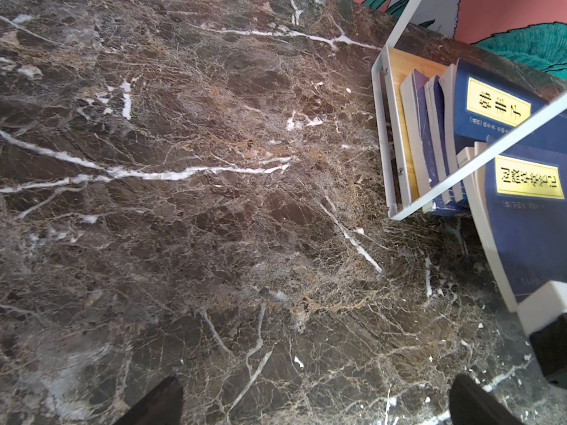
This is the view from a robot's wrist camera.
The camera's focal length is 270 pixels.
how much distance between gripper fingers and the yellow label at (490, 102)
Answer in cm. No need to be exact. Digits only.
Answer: 30
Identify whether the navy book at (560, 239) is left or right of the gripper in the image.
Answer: right
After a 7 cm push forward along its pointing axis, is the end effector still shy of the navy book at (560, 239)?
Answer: Yes
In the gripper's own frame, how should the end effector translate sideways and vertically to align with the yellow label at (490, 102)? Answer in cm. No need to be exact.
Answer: right 18 and up 8
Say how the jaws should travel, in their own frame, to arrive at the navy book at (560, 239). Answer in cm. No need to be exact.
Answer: right 22, down 2 and forward 14
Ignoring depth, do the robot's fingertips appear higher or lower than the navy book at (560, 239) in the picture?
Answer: Lower
